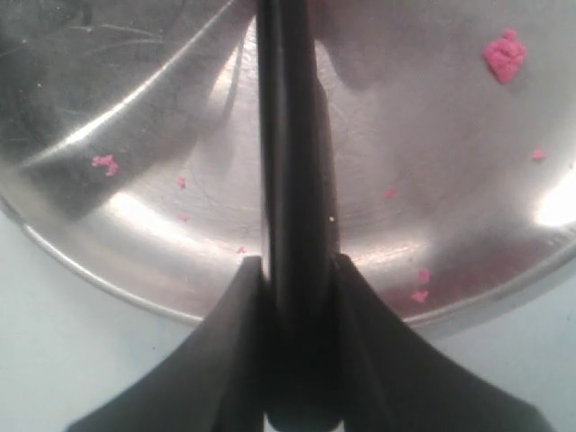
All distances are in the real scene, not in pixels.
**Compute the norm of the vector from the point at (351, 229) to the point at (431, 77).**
5.7 cm

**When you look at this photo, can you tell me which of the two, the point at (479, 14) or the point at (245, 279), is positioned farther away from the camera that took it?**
the point at (479, 14)

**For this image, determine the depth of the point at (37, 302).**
15.8 cm

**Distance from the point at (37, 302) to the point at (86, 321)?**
2.0 cm

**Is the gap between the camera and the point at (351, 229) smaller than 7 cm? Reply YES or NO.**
NO

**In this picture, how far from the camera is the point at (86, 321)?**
15.5 cm

